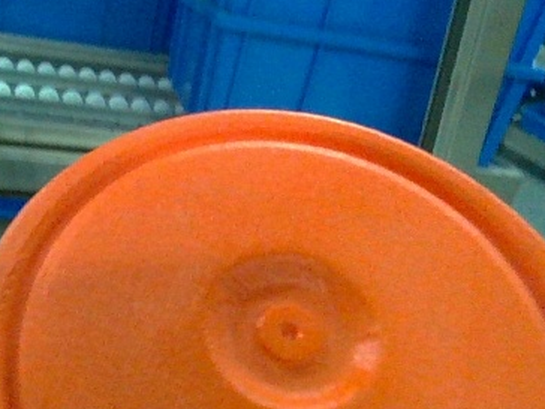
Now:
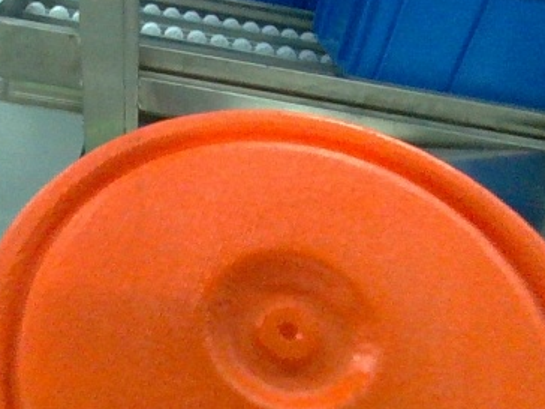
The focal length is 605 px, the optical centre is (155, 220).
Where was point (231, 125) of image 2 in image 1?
moved
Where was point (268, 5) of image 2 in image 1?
[125, 51]
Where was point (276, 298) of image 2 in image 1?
moved
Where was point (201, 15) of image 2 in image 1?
[55, 67]
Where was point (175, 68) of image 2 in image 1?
[17, 138]
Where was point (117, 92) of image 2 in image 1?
out of view
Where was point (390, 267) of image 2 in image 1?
moved
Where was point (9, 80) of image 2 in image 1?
out of view
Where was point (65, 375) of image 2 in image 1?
moved
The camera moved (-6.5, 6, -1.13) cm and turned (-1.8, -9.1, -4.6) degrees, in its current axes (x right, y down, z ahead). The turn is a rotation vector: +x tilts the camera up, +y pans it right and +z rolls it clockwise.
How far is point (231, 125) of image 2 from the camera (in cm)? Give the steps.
Match in image 1: it moved, so can't triangulate
Depth by eye ≈ 8.9 cm
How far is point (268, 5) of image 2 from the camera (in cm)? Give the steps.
Match in image 1: (125, 51)
Lens distortion: small
Without the rotation = (125, 51) rotated by (1.8, 9.1, 4.6) degrees = (236, 31)
Disparity in x = 236 - 268 = -32 px
Pixels from centre = 236 - 155 = 81 px
Depth = (focal length · move right - pixels from centre · move ahead) / disparity = (605 · (-6.5) - 81 · (-1.13)) / (-32) = (-3932.5 - (-91.53)) / (-32) = -3840.97 / (-32) = 120.0 cm
